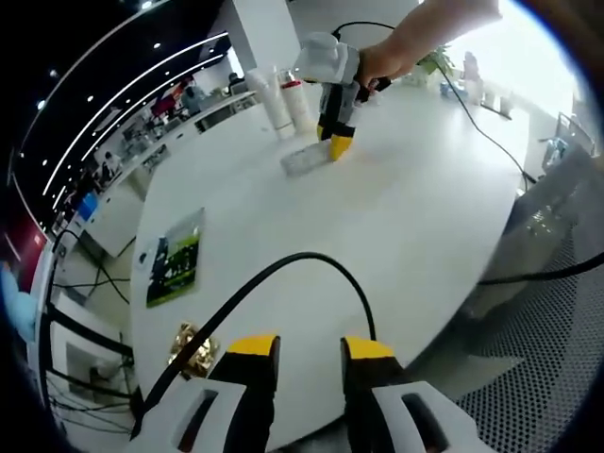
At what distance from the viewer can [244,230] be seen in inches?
9.71

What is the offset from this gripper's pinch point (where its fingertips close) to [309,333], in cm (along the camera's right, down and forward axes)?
(0.0, 2.2, 3.2)

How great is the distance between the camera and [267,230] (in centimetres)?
23.7

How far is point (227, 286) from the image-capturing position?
7.96 inches

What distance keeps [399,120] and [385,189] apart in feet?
0.914

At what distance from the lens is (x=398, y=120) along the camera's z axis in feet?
1.200

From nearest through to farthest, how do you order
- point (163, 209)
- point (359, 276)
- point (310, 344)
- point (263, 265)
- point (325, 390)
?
point (325, 390), point (310, 344), point (359, 276), point (263, 265), point (163, 209)

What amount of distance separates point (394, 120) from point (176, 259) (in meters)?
0.515

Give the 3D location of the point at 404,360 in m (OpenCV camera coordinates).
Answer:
(0.071, 0.088, 0.124)

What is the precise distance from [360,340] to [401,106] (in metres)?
0.615

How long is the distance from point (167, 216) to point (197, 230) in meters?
0.153

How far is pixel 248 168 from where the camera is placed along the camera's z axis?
0.354 metres

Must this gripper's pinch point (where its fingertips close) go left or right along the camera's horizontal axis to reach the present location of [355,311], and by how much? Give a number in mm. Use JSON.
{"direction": "right", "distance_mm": 39}

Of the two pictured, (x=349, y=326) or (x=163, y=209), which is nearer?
(x=349, y=326)

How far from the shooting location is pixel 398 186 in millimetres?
232

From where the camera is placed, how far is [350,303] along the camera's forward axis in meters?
0.163

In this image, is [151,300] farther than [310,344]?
Yes

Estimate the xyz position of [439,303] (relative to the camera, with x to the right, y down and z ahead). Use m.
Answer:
(0.109, 0.049, 0.141)

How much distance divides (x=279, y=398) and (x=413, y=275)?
0.516 ft

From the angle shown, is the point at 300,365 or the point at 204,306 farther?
the point at 204,306

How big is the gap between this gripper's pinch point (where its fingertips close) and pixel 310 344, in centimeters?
4.0

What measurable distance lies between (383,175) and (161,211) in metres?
0.467

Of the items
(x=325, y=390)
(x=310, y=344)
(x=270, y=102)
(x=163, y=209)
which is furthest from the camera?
(x=163, y=209)

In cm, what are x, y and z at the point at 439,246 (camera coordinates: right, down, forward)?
(12.8, 0.1, 17.1)

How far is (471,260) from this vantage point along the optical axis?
153 millimetres

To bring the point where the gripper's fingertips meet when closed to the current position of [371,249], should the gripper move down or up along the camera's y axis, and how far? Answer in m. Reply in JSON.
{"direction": "up", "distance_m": 0.047}

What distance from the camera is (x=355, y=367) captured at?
7.6 cm
